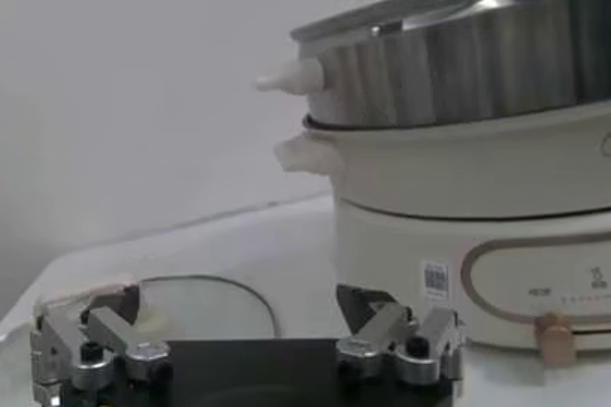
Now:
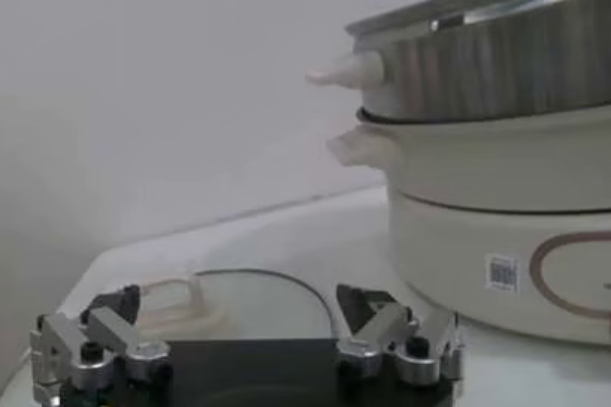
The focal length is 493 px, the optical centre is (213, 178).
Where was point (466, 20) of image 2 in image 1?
[404, 26]
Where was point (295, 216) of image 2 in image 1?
[249, 222]
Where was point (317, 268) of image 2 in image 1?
[266, 275]
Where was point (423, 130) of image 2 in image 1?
[363, 136]
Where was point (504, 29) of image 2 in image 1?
[438, 36]
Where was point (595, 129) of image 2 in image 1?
[521, 137]
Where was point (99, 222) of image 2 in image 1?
[51, 225]
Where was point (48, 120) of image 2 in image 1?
[0, 119]
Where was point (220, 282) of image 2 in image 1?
[169, 287]
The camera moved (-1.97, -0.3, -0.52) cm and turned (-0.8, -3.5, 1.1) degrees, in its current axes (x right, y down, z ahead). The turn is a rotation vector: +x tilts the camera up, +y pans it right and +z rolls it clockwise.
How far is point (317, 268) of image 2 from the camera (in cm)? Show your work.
In image 1: (266, 275)
Lens distortion: small
With the camera's turn undone = (266, 275) rotated by (0.8, 3.5, -1.1) degrees = (298, 267)
Disparity in x = 298 - 317 = -19 px
Pixels from centre = 298 - 213 = 85 px
Depth = (focal length * move right - pixels from centre * move ahead) / disparity = (493 * (-1.97) - 85 * (-0.52)) / (-19) = (-971.21 - (-44.2)) / (-19) = -927.01 / (-19) = 48.8 cm
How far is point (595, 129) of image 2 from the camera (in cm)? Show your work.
In image 1: (521, 137)
Lens distortion: small
With the camera's turn undone = (521, 137) rotated by (0.8, 3.5, -1.1) degrees = (564, 122)
Disparity in x = 564 - 595 = -31 px
Pixels from centre = 564 - 213 = 351 px
Depth = (focal length * move right - pixels from centre * move ahead) / disparity = (493 * (-1.97) - 351 * (-0.52)) / (-31) = (-971.21 - (-182.52)) / (-31) = -788.69 / (-31) = 25.4 cm
